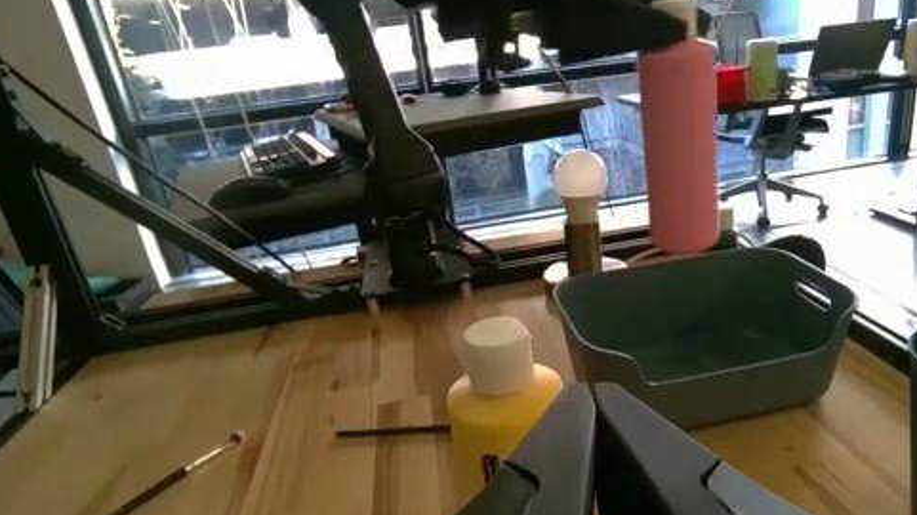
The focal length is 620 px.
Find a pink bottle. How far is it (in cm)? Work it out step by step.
Location: (675, 67)
Edges: (644, 126), (714, 125)
Apparent span = sqrt((714 - 644)^2 + (126 - 125)^2) = 70 px
True span ≈ 4.5 cm
Depth = focal length * true span / apparent span = 620 * 4.5 / 70 = 39.9 cm
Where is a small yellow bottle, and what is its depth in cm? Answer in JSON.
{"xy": [498, 401], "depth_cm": 24.5}
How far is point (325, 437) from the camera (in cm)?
48.1
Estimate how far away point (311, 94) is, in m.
3.334
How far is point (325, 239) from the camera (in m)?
1.064
